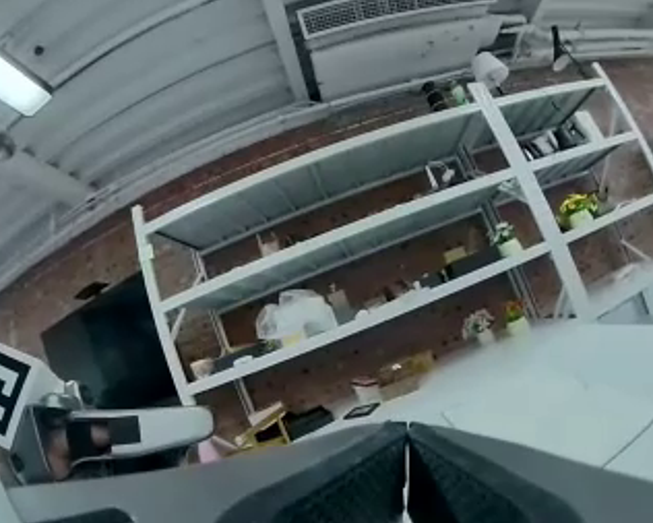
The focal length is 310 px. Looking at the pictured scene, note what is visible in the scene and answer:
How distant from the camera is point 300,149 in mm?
2309

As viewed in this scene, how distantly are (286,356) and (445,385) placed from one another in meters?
0.752

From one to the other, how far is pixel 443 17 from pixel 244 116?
1729 millimetres

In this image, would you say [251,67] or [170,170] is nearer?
[251,67]

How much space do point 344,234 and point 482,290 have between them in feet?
3.580

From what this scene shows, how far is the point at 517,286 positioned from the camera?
1802mm

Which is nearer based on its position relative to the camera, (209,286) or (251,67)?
(209,286)

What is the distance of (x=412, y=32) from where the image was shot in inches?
67.39

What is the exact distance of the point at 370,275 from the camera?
205.8 centimetres

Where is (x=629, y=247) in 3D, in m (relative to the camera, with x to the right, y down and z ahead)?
(2.211, -0.135, 1.624)

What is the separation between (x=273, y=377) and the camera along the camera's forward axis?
2.073m

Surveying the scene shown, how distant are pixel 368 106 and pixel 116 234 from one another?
90.29 inches

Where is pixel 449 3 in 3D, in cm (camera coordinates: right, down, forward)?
(67.7, -165.8, 155.1)

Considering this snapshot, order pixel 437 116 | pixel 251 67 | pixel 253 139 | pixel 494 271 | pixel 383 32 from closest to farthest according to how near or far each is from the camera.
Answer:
pixel 494 271, pixel 437 116, pixel 383 32, pixel 251 67, pixel 253 139

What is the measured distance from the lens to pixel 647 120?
1.876m

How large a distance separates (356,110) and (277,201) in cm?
100.7

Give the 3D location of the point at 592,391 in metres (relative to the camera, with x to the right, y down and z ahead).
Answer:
(0.423, 0.218, 0.365)

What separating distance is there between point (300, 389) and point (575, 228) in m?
1.964

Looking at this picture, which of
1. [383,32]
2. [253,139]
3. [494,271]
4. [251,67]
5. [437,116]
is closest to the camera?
[494,271]

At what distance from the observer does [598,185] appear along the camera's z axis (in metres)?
1.817

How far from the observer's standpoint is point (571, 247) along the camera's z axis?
183.9cm

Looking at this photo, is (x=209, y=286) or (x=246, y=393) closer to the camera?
(x=209, y=286)

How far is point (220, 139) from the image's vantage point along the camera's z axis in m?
2.295
